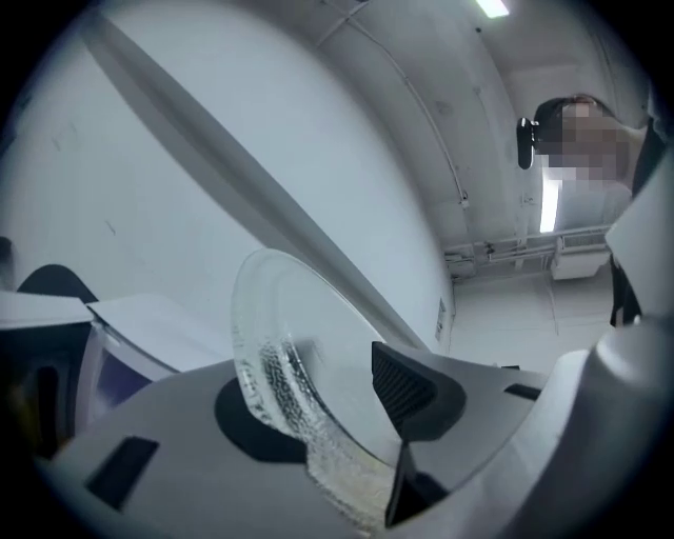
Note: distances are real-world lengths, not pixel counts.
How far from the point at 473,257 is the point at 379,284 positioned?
2.291 metres

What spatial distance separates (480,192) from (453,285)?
184.3cm

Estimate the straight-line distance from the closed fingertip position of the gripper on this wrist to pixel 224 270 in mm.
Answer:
597

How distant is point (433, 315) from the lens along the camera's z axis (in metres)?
1.630

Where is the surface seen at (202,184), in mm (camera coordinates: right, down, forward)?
(-535, -327, 465)

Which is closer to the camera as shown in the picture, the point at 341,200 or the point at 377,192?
the point at 341,200

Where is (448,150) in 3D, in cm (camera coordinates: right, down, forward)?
(128.3, -140.2, 140.3)

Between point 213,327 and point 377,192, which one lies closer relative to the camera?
point 213,327

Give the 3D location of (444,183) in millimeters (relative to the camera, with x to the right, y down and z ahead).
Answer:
(1278, -1027, 1590)

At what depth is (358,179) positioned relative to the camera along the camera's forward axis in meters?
0.891

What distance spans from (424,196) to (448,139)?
762 mm

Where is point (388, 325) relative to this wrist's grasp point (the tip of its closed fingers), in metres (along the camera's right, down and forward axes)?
(0.379, 0.410, 1.090)

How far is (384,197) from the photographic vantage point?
1093 millimetres

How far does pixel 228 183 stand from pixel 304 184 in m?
0.328

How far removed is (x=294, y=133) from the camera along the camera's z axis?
0.593 m

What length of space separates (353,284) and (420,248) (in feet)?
3.215

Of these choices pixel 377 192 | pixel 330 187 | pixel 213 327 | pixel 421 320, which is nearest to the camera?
pixel 213 327

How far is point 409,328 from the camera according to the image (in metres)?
1.197

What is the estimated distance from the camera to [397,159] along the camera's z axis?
145.8 cm

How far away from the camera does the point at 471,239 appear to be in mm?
1955

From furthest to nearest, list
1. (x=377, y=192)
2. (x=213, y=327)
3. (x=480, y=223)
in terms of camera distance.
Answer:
(x=480, y=223) → (x=377, y=192) → (x=213, y=327)

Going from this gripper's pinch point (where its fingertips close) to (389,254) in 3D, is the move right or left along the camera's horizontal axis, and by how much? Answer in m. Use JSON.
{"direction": "right", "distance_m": 0.321}

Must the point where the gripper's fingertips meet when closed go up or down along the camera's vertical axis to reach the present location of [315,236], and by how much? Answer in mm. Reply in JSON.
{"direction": "up", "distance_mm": 199}

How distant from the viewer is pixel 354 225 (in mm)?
807

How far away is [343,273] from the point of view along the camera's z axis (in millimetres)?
877

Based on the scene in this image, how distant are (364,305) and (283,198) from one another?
0.797 m

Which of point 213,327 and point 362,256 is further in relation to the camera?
point 362,256
